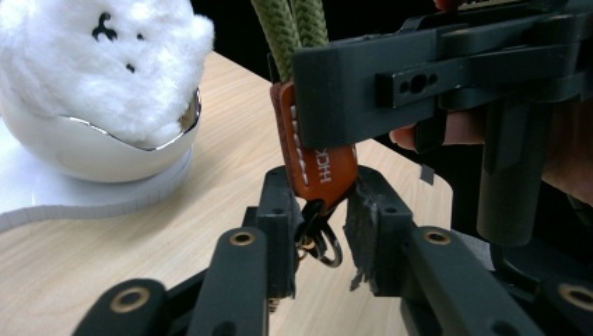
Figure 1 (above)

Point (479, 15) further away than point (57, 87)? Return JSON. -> {"value": false}
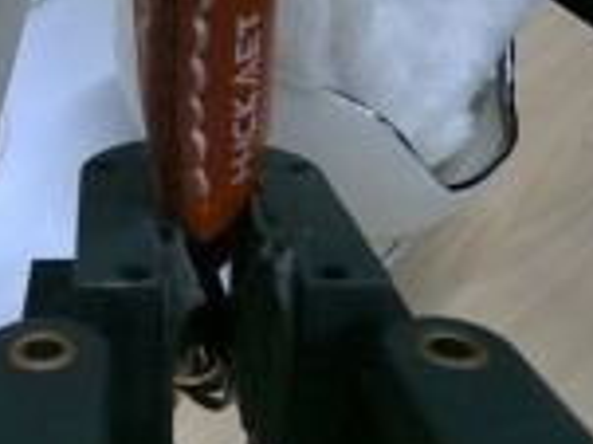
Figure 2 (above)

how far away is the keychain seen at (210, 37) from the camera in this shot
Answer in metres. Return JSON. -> {"value_m": 0.070}
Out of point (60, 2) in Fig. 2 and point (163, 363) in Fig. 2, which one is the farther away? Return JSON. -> {"value": "point (60, 2) in Fig. 2"}
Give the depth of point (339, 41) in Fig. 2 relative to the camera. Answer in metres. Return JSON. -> {"value_m": 0.209}
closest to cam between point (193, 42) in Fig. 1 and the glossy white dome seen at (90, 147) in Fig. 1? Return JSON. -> {"value": "glossy white dome seen at (90, 147) in Fig. 1"}
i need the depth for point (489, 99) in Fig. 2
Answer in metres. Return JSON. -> {"value_m": 0.294}
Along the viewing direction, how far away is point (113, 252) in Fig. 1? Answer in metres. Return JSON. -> {"value_m": 0.223}
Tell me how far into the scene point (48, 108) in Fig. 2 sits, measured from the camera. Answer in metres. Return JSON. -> {"value_m": 0.282}
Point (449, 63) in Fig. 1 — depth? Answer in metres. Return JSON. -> {"value_m": 0.078}
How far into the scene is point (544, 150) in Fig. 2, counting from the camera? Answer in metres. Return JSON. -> {"value_m": 0.424}
